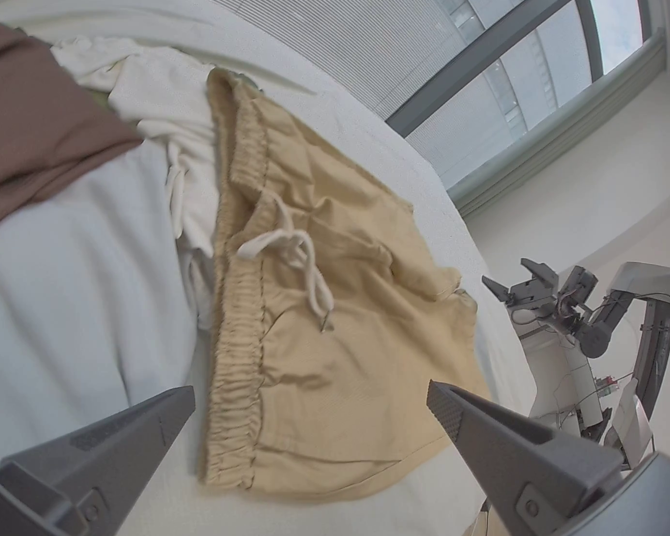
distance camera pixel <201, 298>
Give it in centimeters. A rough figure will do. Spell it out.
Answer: Fifteen centimetres
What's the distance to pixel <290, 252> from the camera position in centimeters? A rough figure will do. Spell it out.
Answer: Eighteen centimetres
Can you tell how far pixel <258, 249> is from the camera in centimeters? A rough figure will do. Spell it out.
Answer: Fifteen centimetres
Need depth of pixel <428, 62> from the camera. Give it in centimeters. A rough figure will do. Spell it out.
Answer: One hundred eleven centimetres
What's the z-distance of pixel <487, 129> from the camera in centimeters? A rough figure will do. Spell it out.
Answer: One hundred forty-four centimetres
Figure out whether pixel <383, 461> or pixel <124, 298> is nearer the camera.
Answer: Pixel <124, 298>
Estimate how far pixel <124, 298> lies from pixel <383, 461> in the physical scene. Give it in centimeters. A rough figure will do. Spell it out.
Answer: Twenty-three centimetres
